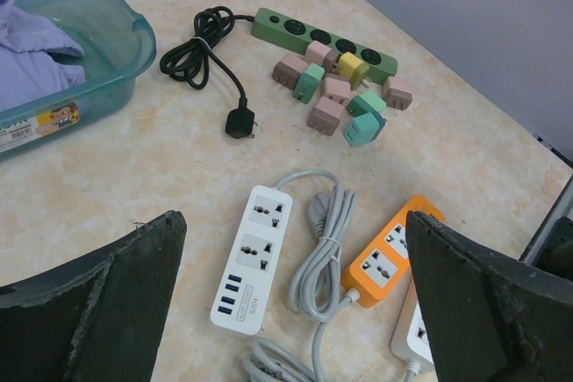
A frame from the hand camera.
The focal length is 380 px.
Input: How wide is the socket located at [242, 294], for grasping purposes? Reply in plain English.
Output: My estimate is 1.9 inches.
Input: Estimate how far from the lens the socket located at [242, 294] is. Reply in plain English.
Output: The depth is 14.1 inches.
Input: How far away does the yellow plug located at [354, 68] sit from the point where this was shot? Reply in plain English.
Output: The depth is 23.2 inches.
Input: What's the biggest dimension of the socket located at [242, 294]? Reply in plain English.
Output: Maybe 6.2 inches.
